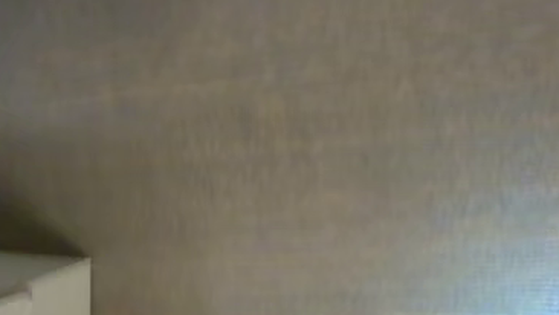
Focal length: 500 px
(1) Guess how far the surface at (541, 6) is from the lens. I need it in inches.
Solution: Around 11.1 in.
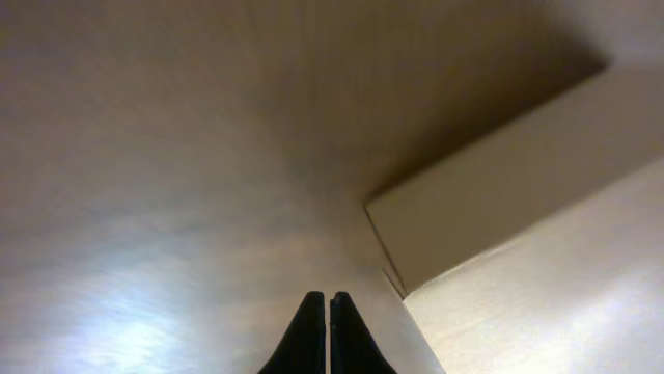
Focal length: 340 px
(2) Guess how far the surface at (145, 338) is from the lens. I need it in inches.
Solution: Around 10.0 in.
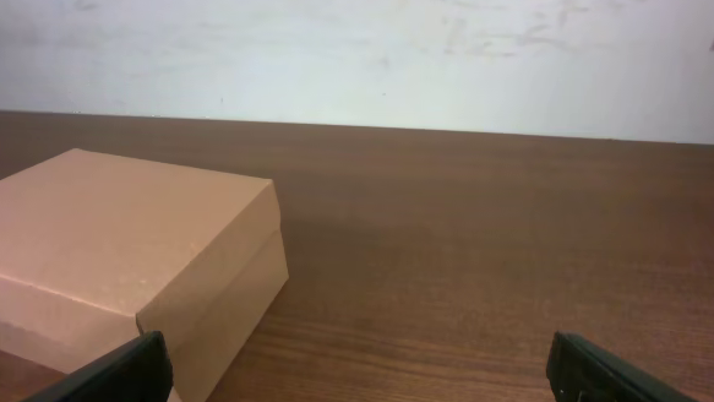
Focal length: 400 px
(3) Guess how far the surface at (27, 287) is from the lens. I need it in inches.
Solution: Around 8.3 in.
